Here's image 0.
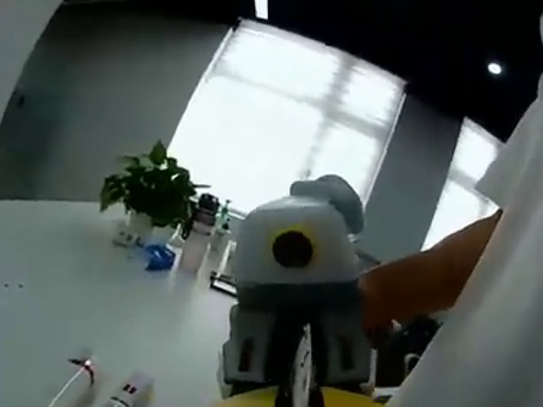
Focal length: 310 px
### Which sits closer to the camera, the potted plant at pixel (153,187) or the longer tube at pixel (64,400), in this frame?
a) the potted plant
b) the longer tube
b

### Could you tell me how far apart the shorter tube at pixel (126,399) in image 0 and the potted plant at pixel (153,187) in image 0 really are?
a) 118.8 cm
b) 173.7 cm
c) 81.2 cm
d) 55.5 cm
c

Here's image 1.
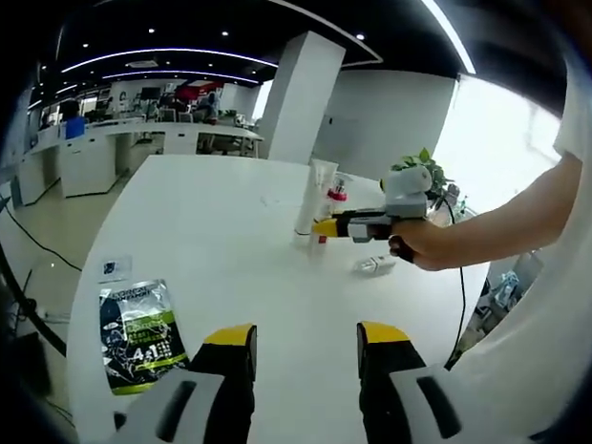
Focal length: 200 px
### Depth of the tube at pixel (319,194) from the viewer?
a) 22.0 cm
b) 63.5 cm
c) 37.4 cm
c

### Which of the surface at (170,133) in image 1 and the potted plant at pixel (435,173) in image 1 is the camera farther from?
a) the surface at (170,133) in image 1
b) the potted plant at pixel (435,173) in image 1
a

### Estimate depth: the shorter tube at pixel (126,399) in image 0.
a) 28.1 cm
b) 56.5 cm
a

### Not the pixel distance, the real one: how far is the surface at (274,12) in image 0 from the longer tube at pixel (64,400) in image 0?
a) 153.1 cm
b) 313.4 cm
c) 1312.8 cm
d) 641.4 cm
b

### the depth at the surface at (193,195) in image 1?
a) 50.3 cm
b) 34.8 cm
a

